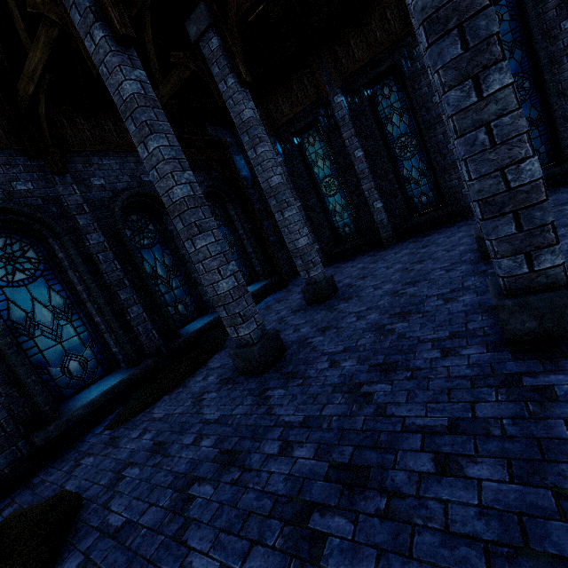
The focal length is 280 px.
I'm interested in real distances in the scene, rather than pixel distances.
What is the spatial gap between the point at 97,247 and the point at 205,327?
11.0 ft

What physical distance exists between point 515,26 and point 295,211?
25.8ft

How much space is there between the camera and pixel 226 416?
404cm

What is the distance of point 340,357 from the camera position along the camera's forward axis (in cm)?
426

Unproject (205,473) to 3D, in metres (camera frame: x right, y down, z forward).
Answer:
(-0.86, 2.07, 3.10)

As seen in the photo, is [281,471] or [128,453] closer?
[281,471]

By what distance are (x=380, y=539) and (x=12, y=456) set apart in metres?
6.15

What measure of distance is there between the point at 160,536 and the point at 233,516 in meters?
0.76

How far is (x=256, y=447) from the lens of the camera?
3139mm

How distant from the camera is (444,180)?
9.48 m

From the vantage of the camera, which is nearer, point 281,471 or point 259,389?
point 281,471

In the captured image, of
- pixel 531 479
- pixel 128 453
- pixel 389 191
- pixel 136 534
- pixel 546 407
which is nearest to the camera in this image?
pixel 531 479

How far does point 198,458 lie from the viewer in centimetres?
341

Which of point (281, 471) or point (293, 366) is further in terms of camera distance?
point (293, 366)

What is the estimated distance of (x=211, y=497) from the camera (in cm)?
274

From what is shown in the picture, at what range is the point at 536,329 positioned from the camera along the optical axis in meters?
2.76

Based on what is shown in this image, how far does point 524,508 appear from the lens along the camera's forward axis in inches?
64.9

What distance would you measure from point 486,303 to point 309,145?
9.62 m

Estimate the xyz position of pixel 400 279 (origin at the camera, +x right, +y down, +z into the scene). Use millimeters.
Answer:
(2665, -111, 6484)

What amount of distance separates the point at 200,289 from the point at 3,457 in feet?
17.7

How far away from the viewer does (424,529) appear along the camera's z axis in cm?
176

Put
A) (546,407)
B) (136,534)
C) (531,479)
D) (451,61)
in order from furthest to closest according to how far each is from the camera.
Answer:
(136,534) → (451,61) → (546,407) → (531,479)

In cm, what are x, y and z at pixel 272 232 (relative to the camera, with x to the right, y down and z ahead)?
(-54, -229, 1277)
